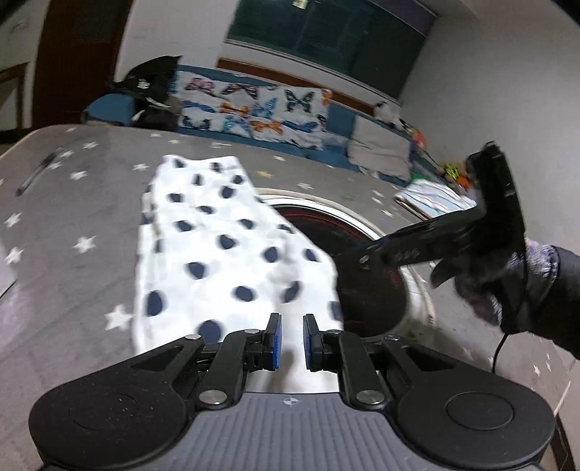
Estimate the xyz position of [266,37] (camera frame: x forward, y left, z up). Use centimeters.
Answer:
(192.9, 23.9, 204.9)

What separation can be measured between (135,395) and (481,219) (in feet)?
0.740

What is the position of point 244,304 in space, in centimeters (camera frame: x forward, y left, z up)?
(22.2, 4.0, -4.0)

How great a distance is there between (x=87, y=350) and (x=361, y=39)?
3138 mm

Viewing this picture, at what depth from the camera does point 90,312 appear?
169mm

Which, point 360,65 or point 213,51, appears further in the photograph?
point 360,65

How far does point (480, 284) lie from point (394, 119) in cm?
233.6

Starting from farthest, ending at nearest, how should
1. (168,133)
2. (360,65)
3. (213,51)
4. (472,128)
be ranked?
(360,65) > (472,128) > (213,51) > (168,133)

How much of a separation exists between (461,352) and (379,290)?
139 millimetres

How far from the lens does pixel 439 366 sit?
0.077 metres

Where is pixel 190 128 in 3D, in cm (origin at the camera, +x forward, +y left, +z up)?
(139.1, 59.8, 75.3)

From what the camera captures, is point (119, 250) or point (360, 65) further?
point (360, 65)

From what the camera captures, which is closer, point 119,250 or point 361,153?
point 119,250

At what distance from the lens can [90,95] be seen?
138.1 centimetres

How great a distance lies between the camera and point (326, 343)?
113 millimetres

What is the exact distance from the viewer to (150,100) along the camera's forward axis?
1.118m

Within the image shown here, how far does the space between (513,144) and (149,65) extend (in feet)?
8.712

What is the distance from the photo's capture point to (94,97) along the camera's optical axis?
55.59 inches

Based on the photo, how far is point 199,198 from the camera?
1.037 feet

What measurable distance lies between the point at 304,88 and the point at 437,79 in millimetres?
1591

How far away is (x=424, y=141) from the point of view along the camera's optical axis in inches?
86.61

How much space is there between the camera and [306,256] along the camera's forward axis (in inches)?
10.92

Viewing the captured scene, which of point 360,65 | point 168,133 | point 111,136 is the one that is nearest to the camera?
point 111,136
